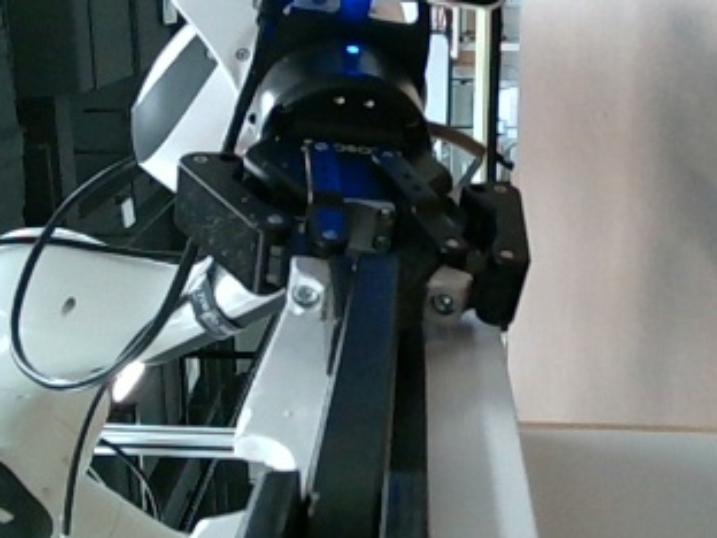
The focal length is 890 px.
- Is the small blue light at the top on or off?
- on
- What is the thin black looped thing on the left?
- a cable
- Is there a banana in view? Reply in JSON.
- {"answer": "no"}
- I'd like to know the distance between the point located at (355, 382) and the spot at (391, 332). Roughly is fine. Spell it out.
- Two centimetres
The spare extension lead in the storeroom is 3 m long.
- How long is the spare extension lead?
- 3 m
